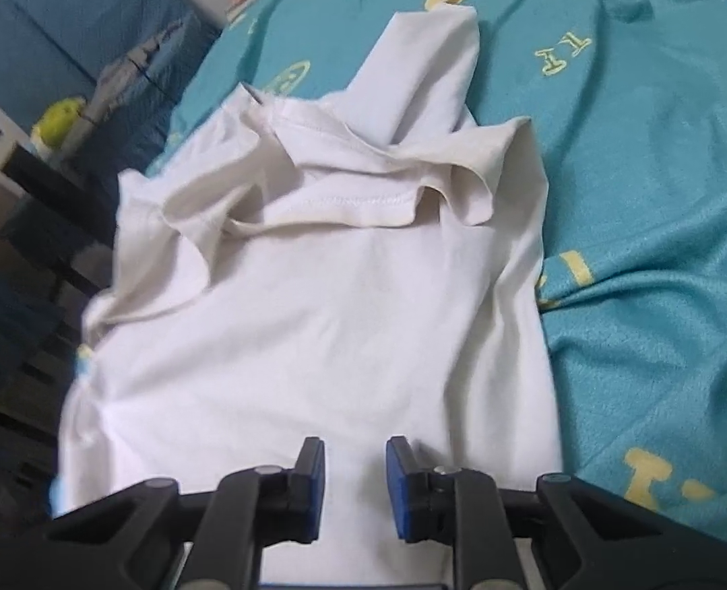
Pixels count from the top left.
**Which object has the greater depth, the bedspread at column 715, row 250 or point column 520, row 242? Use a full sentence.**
Between the bedspread at column 715, row 250 and point column 520, row 242, the one lying at greater depth is point column 520, row 242.

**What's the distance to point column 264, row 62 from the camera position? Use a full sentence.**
In camera coordinates, point column 264, row 62 has a depth of 56.4 centimetres.

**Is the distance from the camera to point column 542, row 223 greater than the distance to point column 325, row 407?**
yes

